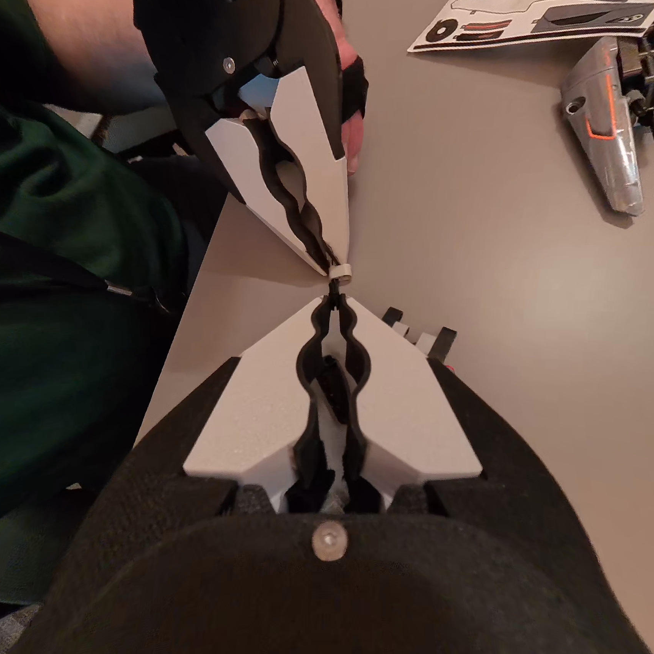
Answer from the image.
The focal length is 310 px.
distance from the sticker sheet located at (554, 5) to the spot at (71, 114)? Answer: 86.9 cm
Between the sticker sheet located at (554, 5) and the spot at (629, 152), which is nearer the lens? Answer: the spot at (629, 152)
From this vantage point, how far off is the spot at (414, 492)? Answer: 5.9 cm
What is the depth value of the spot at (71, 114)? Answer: 66.6 cm
